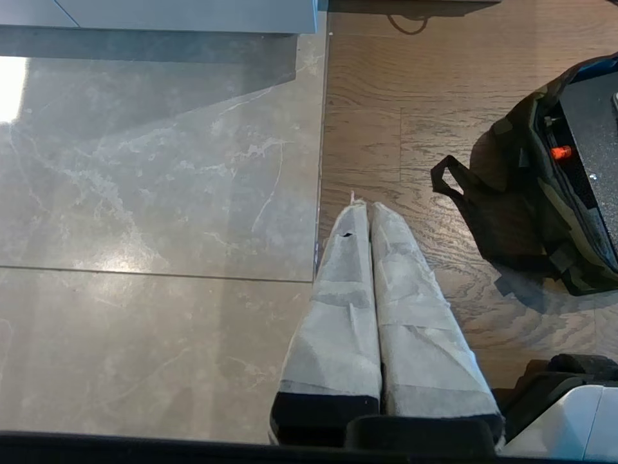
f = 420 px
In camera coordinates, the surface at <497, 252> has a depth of 612 millimetres.
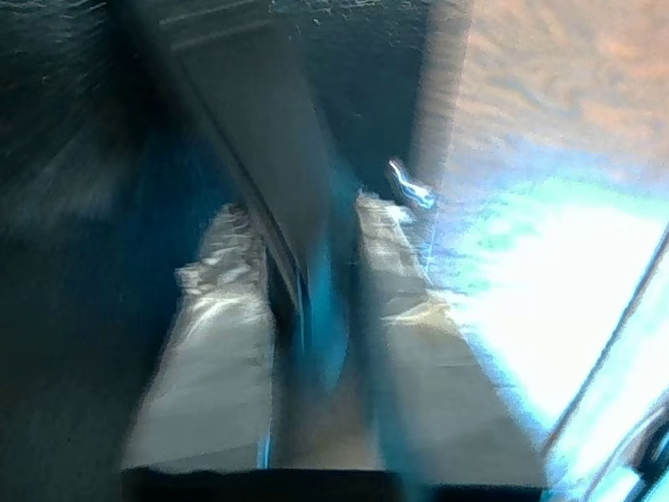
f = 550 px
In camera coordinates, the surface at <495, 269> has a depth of 564 millimetres.
